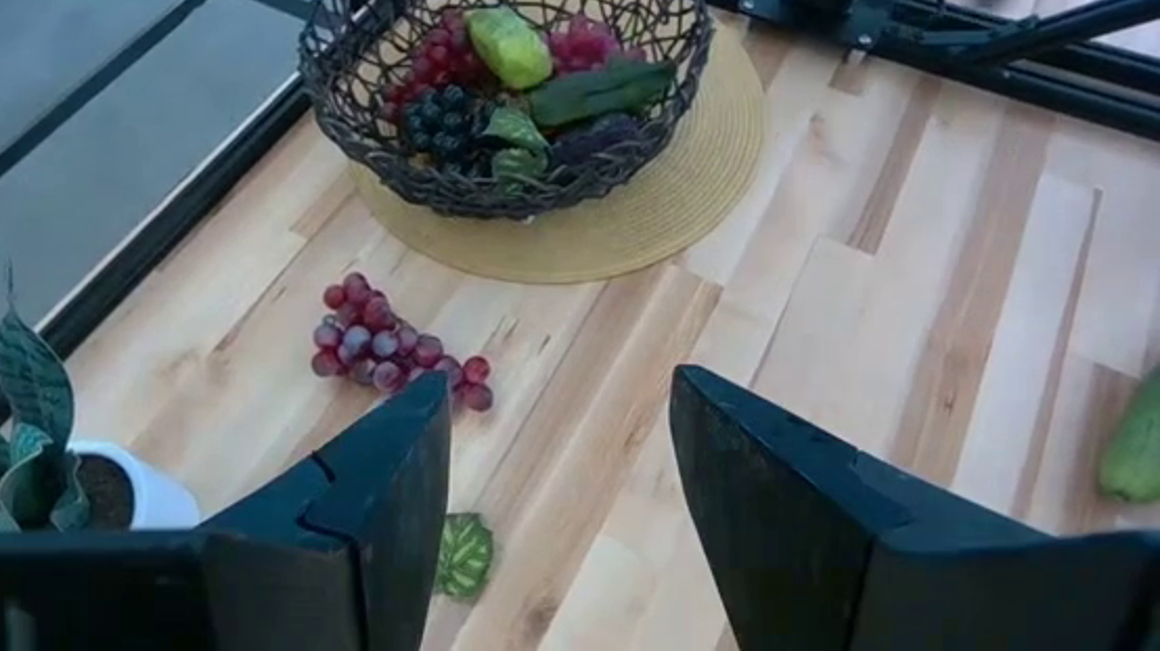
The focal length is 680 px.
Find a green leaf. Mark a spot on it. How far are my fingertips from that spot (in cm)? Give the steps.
Where the fingertips would meet: at (559, 399), depth ~ 11.0 cm
Green leaf: at (470, 539), depth ~ 41.2 cm
Ahead = object depth - fingertip depth = 41.2 - 11.0 = 30.2 cm
Right of the fingertips ~ -2.6 cm
Down from the fingertips ~ 13.8 cm
Straight-line distance = sqrt(ahead**2 + right**2 + down**2) = sqrt(30.2**2 + (-2.6)**2 + 13.8**2) = 33.3 cm
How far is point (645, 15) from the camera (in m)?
0.60
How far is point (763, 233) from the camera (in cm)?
52.7
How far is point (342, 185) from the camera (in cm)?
58.0
